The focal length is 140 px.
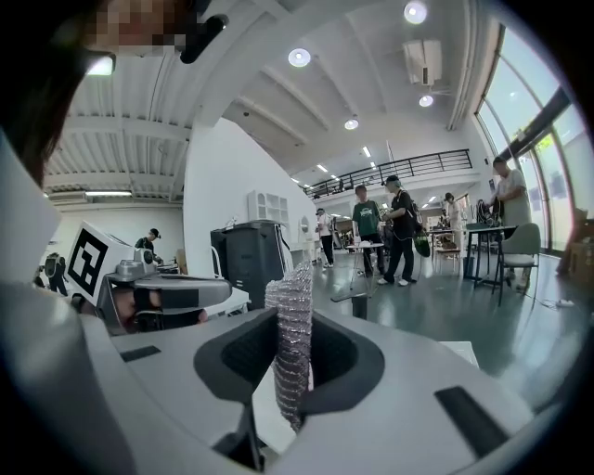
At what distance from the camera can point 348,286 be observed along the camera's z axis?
6.911 feet

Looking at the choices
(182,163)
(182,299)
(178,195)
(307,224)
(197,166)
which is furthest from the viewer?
(307,224)

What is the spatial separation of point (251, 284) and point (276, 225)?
66.4cm

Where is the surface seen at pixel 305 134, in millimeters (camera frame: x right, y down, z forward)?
(567, -5151, 5952)

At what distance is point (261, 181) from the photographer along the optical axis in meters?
3.017

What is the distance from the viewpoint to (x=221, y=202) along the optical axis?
2202 millimetres

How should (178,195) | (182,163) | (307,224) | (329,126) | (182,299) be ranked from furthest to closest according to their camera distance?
(329,126), (307,224), (178,195), (182,163), (182,299)

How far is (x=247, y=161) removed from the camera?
2734 mm

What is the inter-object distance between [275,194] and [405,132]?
591.4cm

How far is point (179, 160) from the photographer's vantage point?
1823 mm

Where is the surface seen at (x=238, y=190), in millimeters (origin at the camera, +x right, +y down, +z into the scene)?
(-1079, -940, 2507)

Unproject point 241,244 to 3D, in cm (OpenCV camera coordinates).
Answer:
(-52.4, 4.9, 134.9)

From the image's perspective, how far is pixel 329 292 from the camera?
6.402ft

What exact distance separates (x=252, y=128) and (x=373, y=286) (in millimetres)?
6753

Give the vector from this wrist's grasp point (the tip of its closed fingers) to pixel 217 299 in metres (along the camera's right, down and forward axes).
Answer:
(-0.079, 0.014, 0.033)

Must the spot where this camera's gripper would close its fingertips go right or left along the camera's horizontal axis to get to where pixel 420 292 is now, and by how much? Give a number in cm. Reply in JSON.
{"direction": "right", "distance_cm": 163.2}

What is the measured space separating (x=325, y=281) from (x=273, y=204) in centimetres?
194.4

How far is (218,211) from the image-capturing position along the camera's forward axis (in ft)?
7.081

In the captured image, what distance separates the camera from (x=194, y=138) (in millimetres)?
1196

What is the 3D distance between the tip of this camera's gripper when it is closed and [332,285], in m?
2.358

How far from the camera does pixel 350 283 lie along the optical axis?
221.5cm

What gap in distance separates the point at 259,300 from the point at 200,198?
1.230m

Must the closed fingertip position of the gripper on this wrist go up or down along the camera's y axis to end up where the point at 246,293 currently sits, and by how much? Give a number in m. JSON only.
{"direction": "down", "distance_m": 0.299}

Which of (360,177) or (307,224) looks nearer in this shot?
(307,224)

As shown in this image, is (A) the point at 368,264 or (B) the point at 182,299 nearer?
(B) the point at 182,299

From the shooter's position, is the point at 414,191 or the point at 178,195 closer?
the point at 178,195

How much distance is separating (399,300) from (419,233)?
0.996m
